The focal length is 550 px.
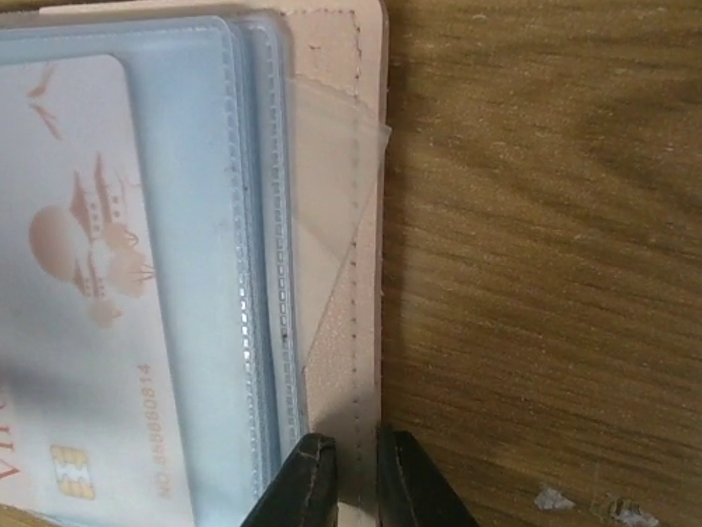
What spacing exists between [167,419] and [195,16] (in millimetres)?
68

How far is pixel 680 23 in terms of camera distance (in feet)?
0.224

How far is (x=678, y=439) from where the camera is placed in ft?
0.263

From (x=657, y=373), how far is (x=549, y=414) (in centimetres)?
1.7

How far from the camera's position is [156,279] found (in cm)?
9.1

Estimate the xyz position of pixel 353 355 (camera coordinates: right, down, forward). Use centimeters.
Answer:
(0.0, 1.5, 8.8)

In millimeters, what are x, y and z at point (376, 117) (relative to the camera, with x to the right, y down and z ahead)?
(4, -21, 79)

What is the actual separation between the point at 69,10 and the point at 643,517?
126mm

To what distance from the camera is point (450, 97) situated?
79mm

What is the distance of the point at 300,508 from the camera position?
6.5 cm

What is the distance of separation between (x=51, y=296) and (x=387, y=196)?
0.063m

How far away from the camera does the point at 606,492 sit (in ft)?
0.281

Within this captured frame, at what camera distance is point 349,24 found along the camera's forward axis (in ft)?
0.253

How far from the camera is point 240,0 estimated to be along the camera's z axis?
0.271ft

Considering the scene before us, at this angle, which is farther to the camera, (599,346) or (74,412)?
(74,412)

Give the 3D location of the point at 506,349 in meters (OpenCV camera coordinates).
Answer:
(0.024, 0.013, 0.085)

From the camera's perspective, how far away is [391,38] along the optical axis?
7.9 centimetres

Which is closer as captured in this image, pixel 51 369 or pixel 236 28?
pixel 236 28

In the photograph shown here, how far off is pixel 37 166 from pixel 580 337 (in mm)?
92

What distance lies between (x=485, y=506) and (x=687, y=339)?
0.140ft
